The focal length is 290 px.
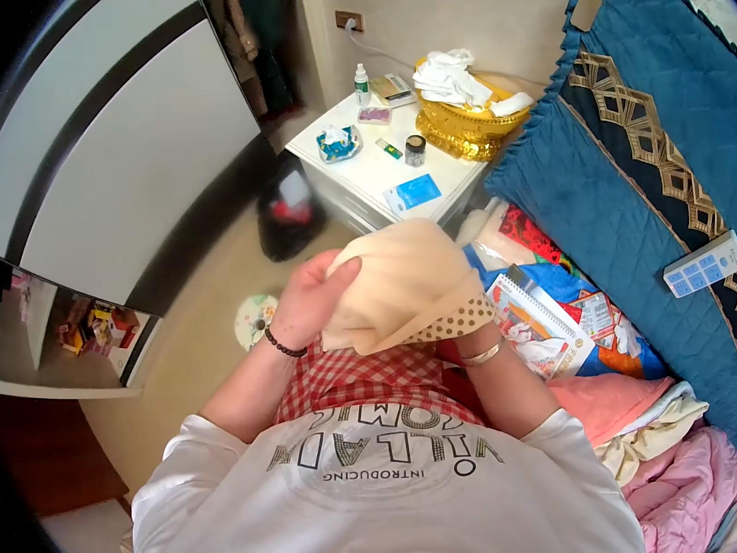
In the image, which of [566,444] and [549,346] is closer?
[566,444]

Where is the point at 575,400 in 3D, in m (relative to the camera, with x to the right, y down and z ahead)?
(0.384, 0.237, 0.395)

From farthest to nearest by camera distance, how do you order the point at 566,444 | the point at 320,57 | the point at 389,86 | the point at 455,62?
the point at 320,57 → the point at 389,86 → the point at 455,62 → the point at 566,444

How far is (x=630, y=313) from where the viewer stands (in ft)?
1.52

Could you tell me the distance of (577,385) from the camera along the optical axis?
421 millimetres

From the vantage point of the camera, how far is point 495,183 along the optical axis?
0.60 m

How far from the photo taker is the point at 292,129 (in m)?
1.13

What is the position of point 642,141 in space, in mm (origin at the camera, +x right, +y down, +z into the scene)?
(384, -199, 225)

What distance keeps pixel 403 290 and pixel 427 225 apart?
0.08 meters

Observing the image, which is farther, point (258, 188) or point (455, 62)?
point (258, 188)

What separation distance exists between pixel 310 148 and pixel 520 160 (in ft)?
1.70

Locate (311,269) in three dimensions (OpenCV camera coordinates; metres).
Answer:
(-0.060, -0.007, 0.295)

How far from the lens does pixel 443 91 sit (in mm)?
512

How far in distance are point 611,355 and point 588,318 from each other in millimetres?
134

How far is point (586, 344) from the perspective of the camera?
0.52 meters

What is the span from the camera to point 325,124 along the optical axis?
694mm

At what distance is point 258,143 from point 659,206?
1.18 m

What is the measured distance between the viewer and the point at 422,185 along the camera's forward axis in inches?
25.20

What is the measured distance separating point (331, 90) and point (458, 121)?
0.69 meters

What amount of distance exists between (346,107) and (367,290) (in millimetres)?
662

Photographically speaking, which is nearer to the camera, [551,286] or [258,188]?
[551,286]

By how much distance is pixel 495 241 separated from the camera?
60.6 centimetres

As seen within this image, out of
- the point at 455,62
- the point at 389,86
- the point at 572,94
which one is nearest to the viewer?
the point at 572,94
